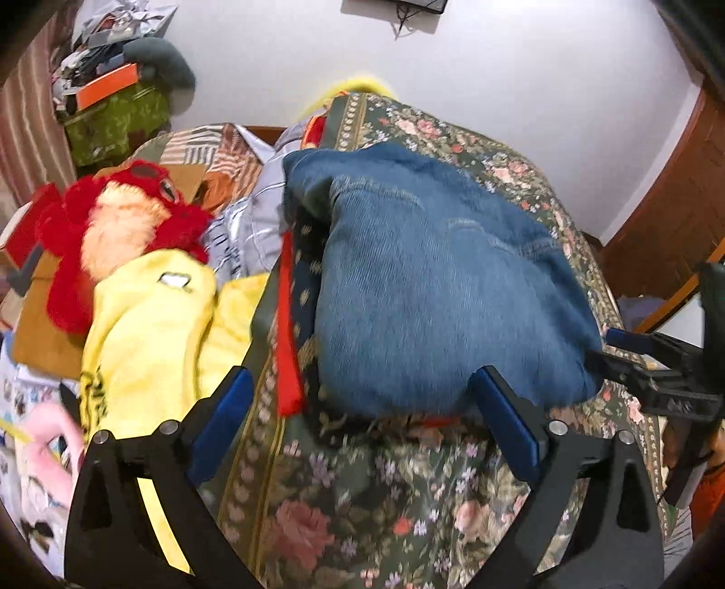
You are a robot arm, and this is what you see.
Give me the range from the camera to the surface at (406, 476).
A) 18 cm
B) 11 cm
C) 7 cm
A

The surface at (468, 489) to the surface at (345, 446), how far?
A) 5 cm
B) 12 cm
C) 19 cm
D) 7 cm
B

Tell which is farther away: the surface at (294, 133) or the surface at (204, 378).
A) the surface at (204, 378)
B) the surface at (294, 133)
B

Tell me how far into the scene the surface at (468, 489) sits, measured from the camera.
A) 28 cm
B) 18 cm
C) 42 cm
D) 12 cm
B

I want to know how far the surface at (124, 284) is from the camera.
A) 10 cm
B) 18 cm
B

